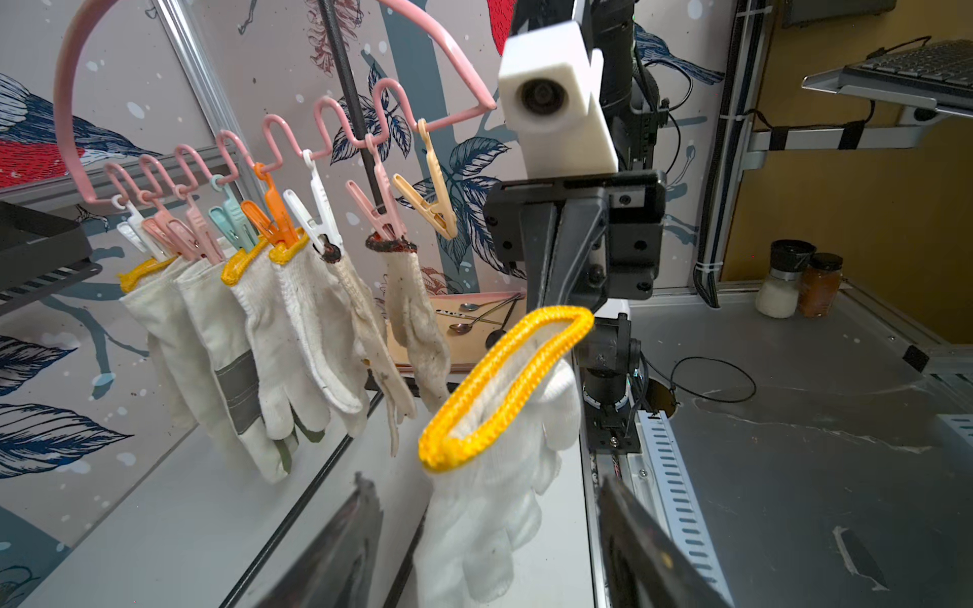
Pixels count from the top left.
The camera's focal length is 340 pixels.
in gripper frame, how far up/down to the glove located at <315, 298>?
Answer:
Down 52 millimeters
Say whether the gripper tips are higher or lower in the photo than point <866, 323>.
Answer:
Lower
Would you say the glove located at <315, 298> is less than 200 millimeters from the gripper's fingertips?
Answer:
No
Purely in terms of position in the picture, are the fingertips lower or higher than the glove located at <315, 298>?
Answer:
Lower
